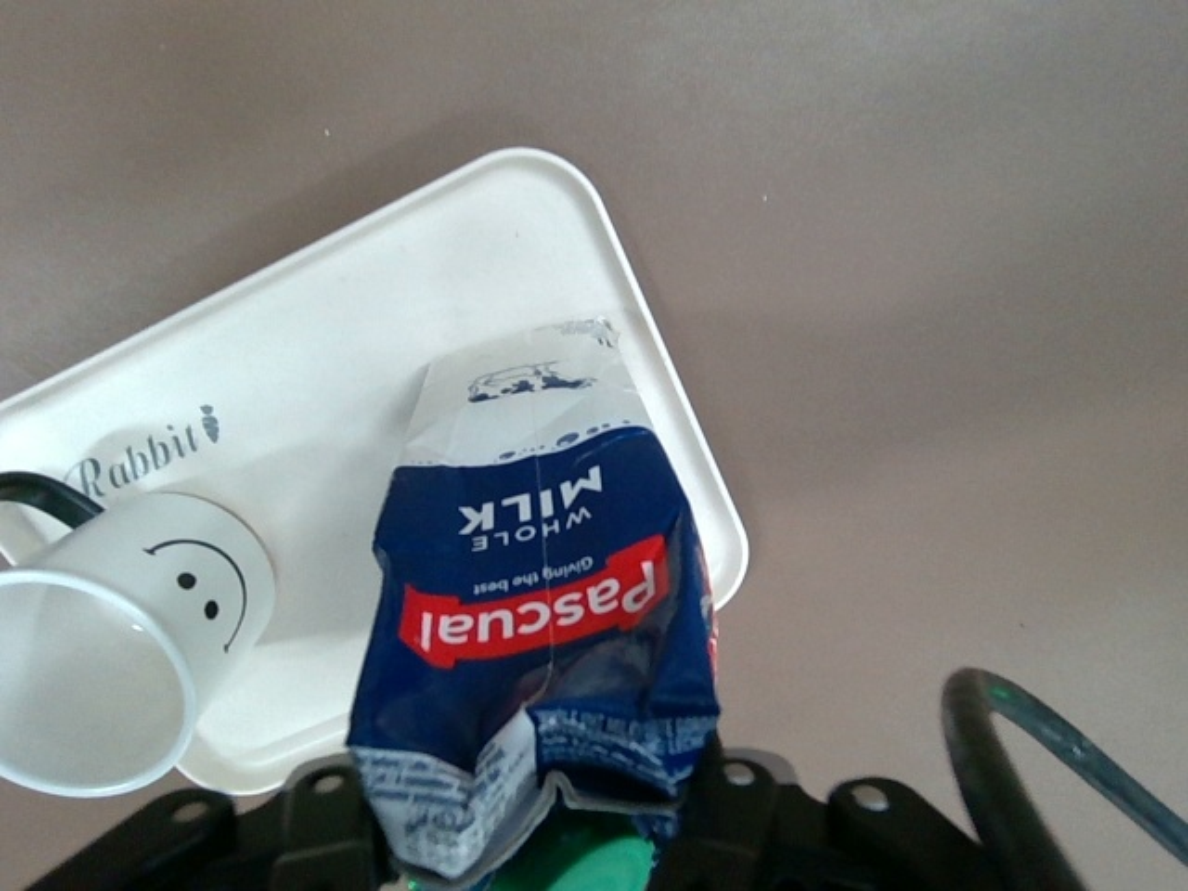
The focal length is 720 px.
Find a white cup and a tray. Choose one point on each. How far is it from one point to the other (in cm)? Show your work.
White cup: at (142, 607), depth ≈ 24.9 cm
Tray: at (262, 403), depth ≈ 30.5 cm
Difference in the image plane ≈ 7.7 cm
Depth difference = 30.5 - 24.9 = 5.6 cm
Distance = √(difference in the image plane² + depth difference²) = √(7.7² + 5.6²) = 9.5 cm
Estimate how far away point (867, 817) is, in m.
0.10
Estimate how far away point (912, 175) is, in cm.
28.6
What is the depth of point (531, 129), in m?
0.28
